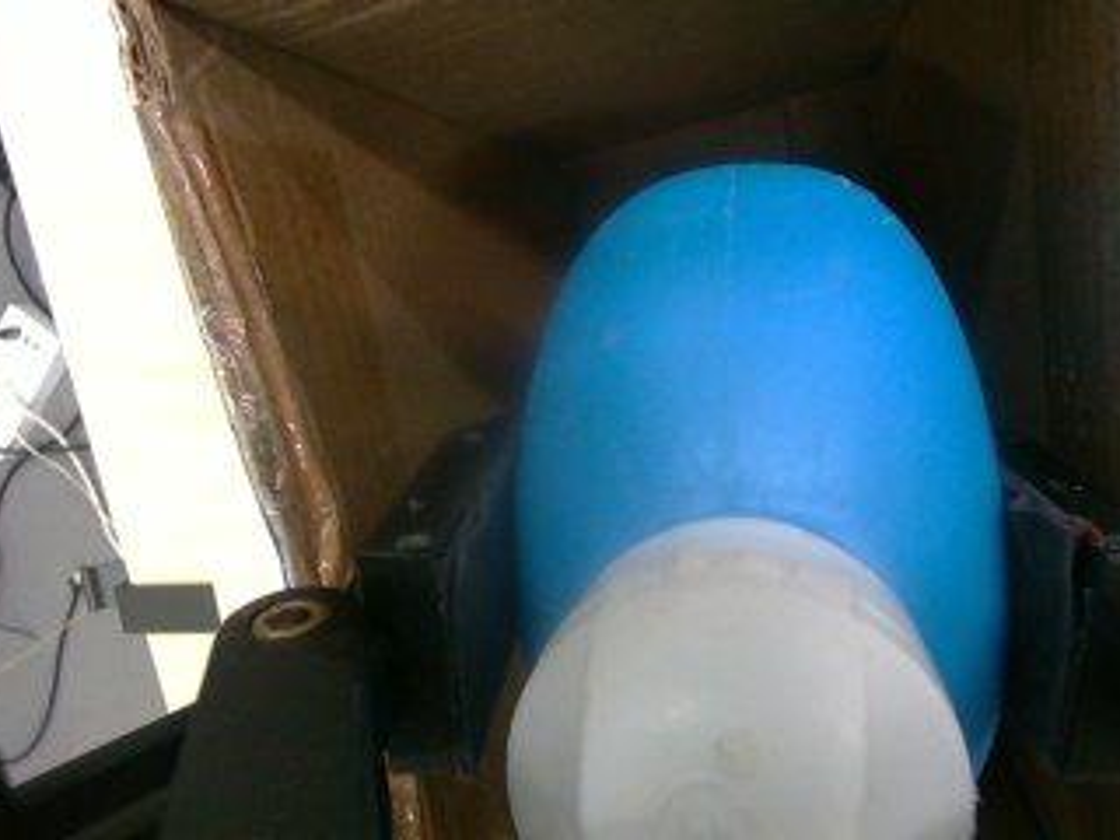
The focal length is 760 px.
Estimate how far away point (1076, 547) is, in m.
0.070
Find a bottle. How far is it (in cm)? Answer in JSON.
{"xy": [691, 726], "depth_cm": 5.4}
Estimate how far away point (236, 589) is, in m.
0.308
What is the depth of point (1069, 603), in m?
0.071
